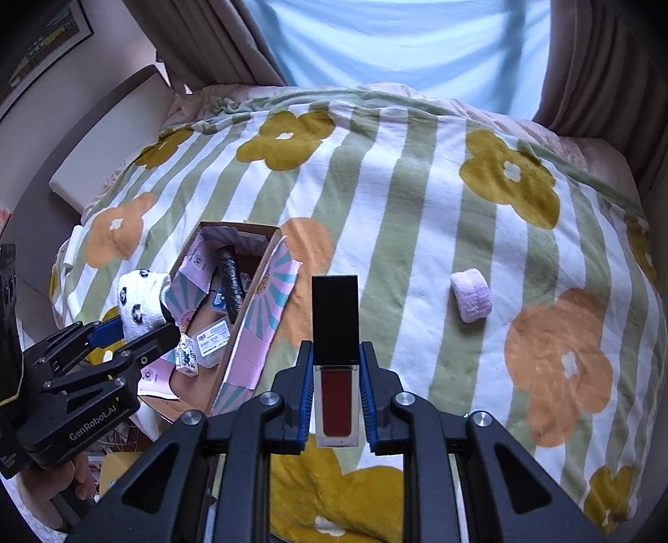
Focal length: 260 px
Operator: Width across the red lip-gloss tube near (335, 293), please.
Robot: roughly 2.1 cm
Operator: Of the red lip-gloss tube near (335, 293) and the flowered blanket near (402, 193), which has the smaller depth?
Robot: The red lip-gloss tube, it seems.
